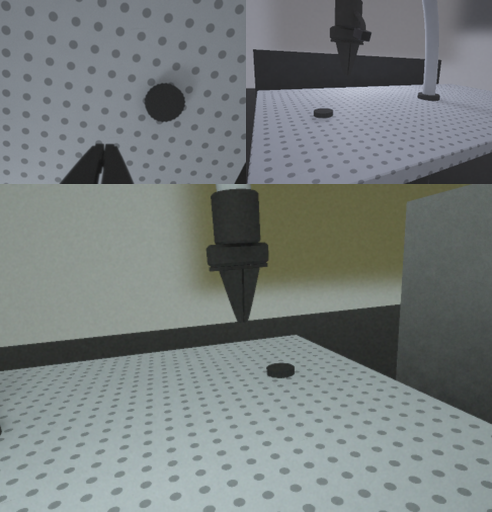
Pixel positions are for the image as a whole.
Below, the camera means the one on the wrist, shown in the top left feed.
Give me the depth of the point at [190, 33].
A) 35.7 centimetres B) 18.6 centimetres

B

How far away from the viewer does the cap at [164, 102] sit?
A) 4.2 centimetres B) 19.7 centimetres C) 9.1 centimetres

B

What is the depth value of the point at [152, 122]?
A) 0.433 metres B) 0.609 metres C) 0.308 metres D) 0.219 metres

D

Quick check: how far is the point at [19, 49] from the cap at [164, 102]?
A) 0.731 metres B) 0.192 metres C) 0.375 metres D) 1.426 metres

B

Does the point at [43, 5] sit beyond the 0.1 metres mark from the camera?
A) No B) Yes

B

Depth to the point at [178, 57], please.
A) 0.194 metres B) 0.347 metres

A

